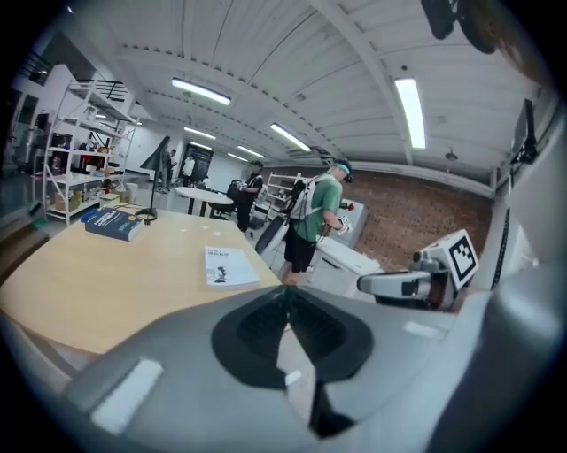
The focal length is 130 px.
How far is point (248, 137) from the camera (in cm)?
444.9
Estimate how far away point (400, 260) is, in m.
2.152
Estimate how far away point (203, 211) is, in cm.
189.3
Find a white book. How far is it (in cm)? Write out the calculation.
Position in the image: (230, 267)
Edge pixels: (205, 266), (252, 266)
Size in pixels = 252 - 205 = 47 px
True size: about 18.2 cm
Depth = focal length * true size / size in pixels = 130 * 18.2 / 47 = 50.3 cm
